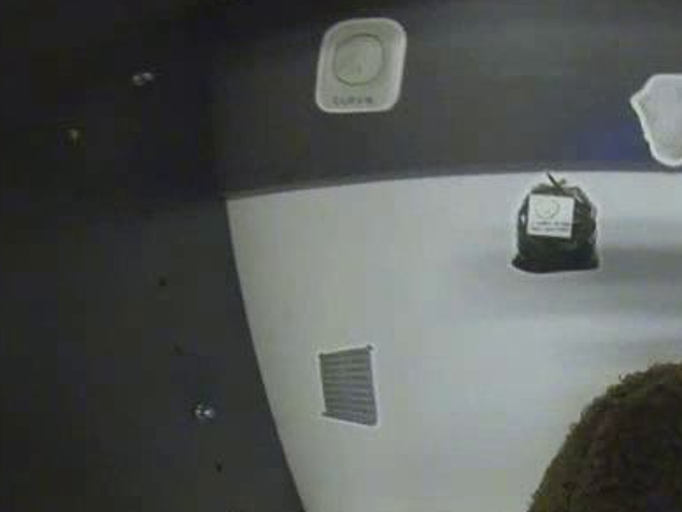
The depth of the surface at <305, 390> is 26.8 cm.
From the viewpoint of this photo, the surface at <114, 253> is 20.1 cm away.
From where the picture was taken, the surface at <405, 265> is about 23.4 cm away.
The 3D distance between the surface at <456, 158> and the surface at <405, 265> comes to 5.4 cm.
The estimated depth of the surface at <456, 158> from the camera is 21.7 cm.
